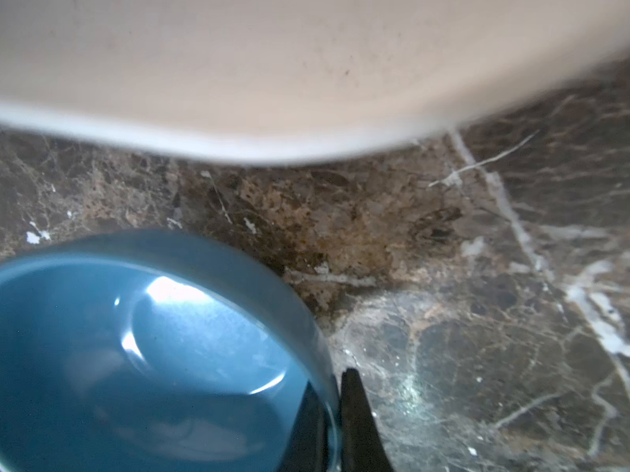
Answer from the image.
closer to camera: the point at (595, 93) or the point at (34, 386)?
The point at (595, 93)
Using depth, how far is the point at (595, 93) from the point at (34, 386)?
Around 20.2 centimetres
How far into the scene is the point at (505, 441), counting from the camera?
Around 12.6 centimetres
